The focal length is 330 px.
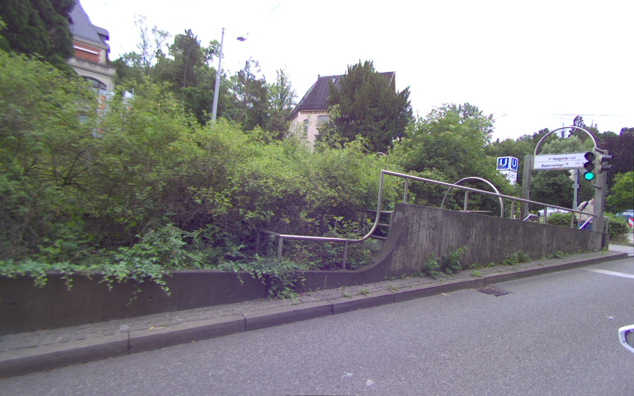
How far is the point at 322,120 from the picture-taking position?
652 centimetres

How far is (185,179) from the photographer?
201 inches

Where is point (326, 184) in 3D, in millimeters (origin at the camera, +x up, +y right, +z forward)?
(287, 132, 6258)

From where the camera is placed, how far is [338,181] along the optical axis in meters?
5.93

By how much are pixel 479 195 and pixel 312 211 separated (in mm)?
7795

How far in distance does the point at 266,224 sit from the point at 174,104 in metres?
2.44

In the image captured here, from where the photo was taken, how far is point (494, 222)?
7.13m

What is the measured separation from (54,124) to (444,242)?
644 centimetres

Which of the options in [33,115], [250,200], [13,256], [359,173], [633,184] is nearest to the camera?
[13,256]

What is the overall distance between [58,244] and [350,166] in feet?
15.2

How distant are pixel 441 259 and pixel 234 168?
163 inches

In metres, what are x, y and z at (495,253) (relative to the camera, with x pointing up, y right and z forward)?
(-1.12, 3.89, 7.17)

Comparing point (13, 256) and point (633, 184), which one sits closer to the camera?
point (13, 256)

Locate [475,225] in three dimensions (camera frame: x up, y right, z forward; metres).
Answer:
(-0.50, 3.25, 6.75)

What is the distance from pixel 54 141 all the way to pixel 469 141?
11.1 metres

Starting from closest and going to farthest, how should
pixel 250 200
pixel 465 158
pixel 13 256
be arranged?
1. pixel 13 256
2. pixel 250 200
3. pixel 465 158

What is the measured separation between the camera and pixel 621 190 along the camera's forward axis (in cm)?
4946

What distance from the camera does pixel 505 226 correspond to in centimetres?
726

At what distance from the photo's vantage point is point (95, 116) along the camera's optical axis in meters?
4.96

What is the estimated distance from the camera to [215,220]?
5.20 meters

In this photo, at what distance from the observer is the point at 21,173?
4.07 meters

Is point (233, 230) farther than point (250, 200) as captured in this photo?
No

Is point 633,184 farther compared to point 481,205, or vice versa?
point 633,184
